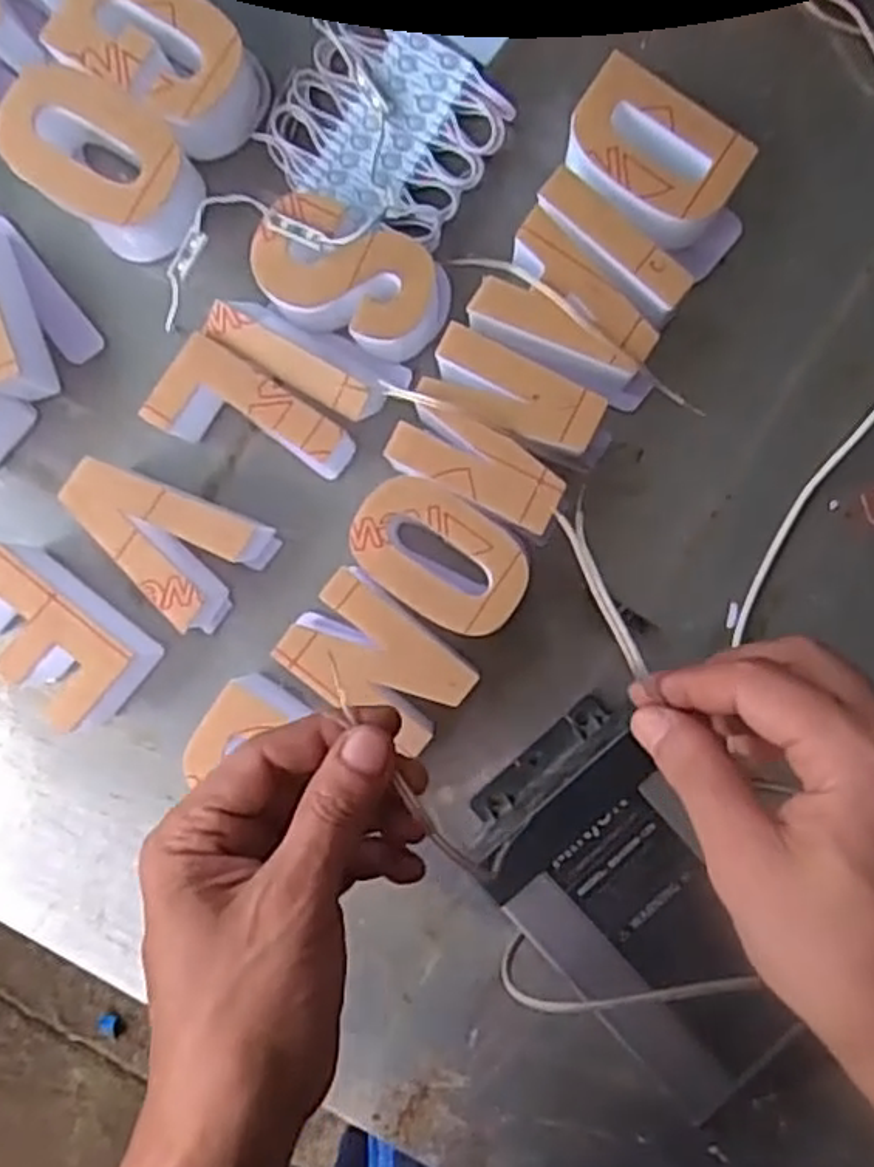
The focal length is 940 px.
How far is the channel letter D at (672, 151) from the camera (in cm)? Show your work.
Edges: (576, 102), (726, 205)
True size ≈ 8.9 cm
Apparent size = √((726 − 576)² + (205 − 102)²) = 182 px
Distance = focal length × true size ÷ apparent size = 940 × 8.9 ÷ 182 = 46.0 cm
